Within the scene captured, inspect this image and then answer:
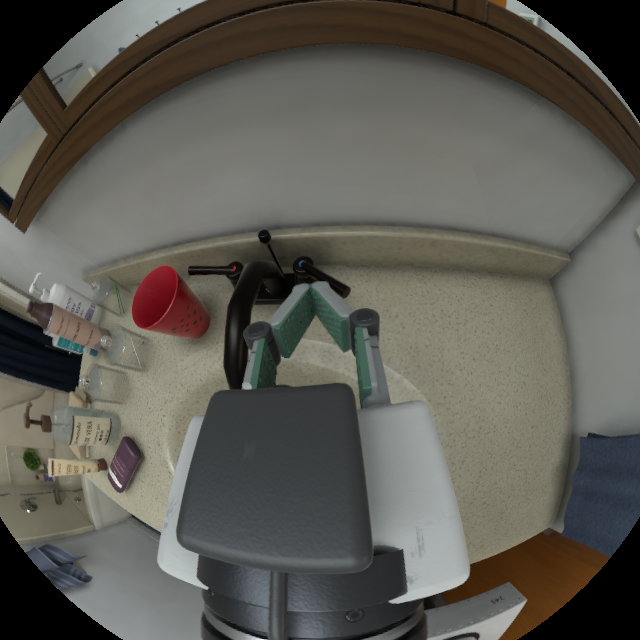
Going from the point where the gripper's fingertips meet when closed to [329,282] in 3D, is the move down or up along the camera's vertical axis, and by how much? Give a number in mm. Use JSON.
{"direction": "up", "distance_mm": 33}

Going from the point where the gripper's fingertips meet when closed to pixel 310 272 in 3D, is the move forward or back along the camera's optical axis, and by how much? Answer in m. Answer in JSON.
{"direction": "forward", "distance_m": 0.127}

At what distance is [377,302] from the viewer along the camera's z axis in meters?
0.348

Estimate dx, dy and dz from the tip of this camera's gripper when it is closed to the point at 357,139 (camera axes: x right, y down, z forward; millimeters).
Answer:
(43, -171, 18)

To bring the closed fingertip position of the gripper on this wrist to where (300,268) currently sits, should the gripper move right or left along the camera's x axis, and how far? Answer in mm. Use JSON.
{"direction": "left", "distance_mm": 21}

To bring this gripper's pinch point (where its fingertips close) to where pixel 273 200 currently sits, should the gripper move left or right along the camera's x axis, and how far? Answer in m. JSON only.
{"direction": "left", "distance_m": 0.056}

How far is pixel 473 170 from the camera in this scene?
18.1cm

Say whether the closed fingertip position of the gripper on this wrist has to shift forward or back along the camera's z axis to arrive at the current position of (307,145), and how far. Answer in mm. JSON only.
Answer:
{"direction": "forward", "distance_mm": 28}

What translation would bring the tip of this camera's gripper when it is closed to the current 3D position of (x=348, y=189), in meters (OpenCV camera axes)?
(0.039, -0.147, 0.085)

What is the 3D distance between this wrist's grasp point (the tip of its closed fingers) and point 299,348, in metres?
0.194

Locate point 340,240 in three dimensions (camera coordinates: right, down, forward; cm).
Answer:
(2.9, -11.4, 31.1)

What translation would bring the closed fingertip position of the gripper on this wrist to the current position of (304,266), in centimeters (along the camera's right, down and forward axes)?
(-1.6, -5.8, 13.1)

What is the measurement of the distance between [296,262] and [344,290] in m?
0.083

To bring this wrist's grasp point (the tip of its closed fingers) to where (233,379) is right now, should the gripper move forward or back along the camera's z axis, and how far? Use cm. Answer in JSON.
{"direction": "forward", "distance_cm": 4.6}

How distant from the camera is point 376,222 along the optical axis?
296mm

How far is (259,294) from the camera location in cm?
35.6

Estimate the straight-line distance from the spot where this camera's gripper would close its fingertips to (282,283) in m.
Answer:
0.186

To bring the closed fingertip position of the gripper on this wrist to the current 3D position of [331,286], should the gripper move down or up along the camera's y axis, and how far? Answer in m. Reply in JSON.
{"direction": "up", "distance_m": 0.028}
